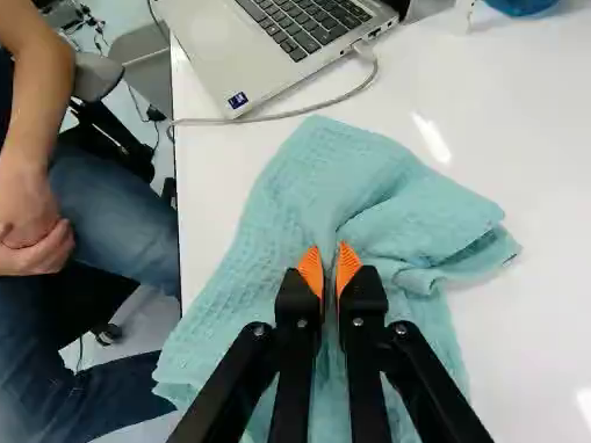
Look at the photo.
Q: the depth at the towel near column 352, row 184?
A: It's 7.9 inches away.
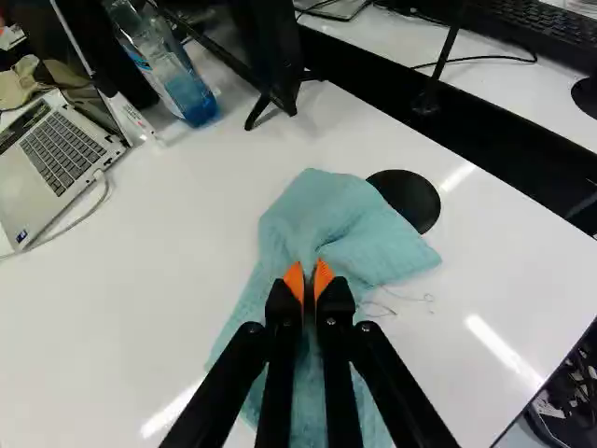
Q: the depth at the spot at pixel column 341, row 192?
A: It's 8.8 inches away.
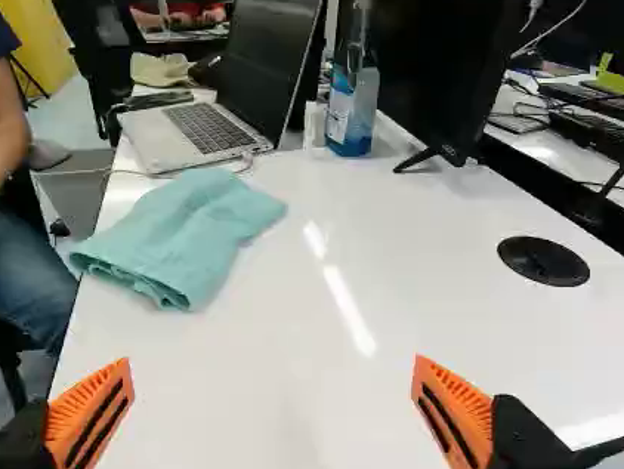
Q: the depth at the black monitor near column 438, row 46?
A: It's 21.3 inches away.
